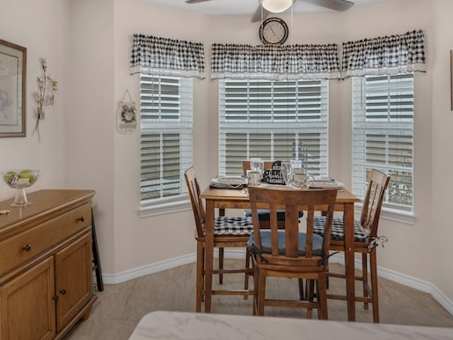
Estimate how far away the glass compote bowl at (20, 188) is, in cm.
261.7
